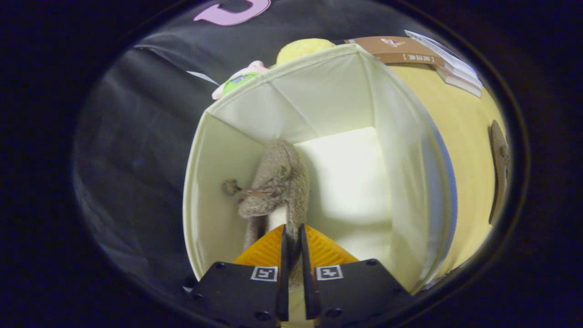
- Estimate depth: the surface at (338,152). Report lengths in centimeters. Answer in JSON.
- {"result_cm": 20.3}
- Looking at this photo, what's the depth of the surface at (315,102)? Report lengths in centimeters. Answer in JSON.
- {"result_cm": 14.8}
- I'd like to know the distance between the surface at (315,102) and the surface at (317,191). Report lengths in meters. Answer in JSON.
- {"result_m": 0.133}
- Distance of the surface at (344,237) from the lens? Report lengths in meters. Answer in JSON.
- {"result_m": 0.168}
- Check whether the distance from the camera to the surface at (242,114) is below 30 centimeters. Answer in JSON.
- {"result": true}
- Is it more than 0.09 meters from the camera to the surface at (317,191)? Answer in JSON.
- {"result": true}
